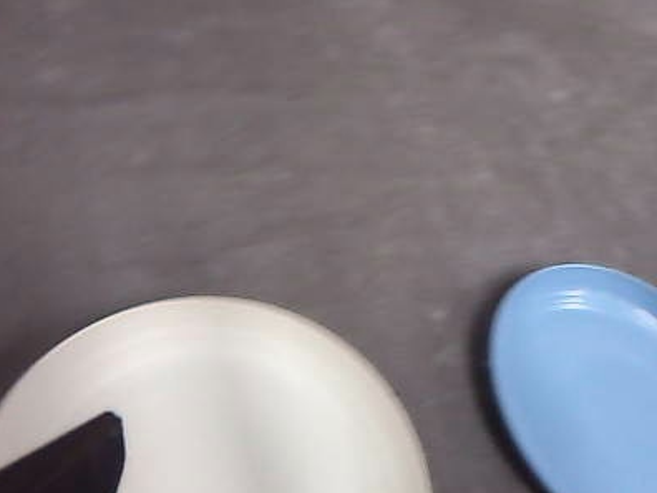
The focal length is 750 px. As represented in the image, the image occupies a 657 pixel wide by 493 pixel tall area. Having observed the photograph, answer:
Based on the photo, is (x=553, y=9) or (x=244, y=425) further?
(x=553, y=9)

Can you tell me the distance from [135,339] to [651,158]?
19.65 inches

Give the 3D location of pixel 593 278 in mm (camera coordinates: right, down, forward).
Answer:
(184, 22, 510)

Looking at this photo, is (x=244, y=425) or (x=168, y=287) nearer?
(x=244, y=425)

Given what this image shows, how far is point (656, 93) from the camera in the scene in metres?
0.744

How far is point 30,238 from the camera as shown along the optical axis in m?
0.425

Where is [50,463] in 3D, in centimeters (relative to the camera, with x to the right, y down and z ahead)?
(-3.7, 2.9, 10.7)

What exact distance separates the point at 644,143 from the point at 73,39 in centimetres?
49.2

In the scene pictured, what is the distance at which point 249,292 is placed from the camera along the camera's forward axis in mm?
447

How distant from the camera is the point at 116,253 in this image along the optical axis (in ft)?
1.431

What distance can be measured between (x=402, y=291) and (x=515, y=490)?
13.9 centimetres

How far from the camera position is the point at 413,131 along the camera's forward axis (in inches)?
23.03

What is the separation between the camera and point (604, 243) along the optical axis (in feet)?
1.889

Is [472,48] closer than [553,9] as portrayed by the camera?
Yes

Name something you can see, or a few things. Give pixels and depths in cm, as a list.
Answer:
- blue plate [618, 405]: 47.0 cm
- white plate [229, 465]: 38.1 cm

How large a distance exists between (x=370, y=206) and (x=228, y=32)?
7.20 inches

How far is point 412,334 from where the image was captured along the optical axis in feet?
1.521

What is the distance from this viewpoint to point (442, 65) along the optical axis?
0.651 meters
